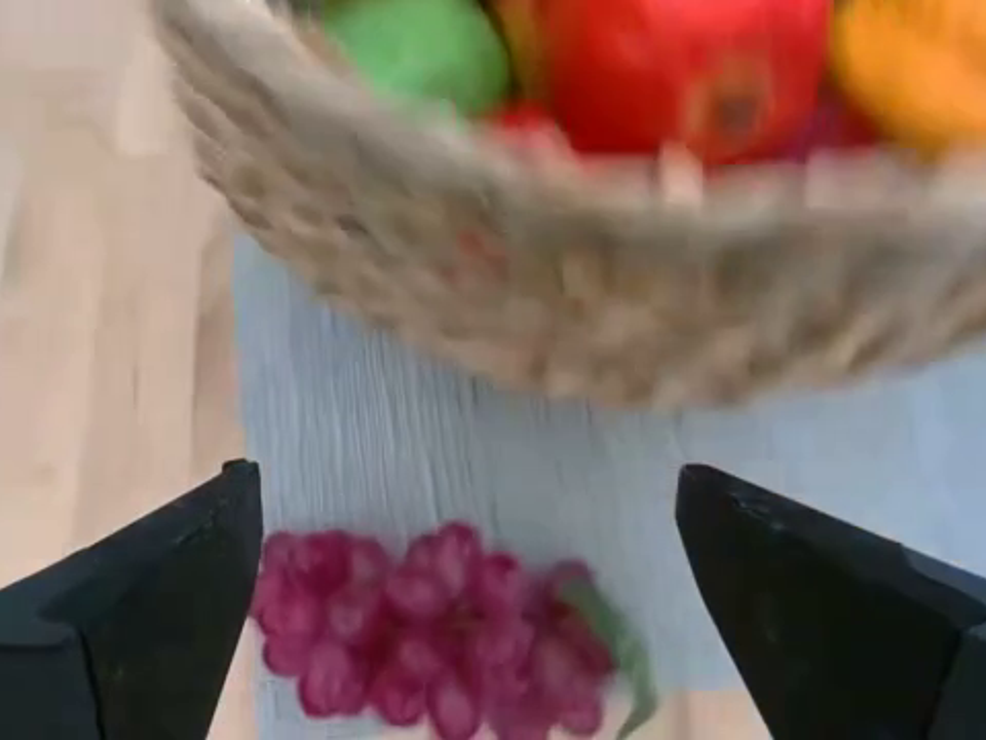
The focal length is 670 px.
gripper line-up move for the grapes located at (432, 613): 0.2 inches left, then 3.5 inches down
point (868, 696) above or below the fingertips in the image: below
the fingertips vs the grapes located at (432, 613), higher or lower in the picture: higher
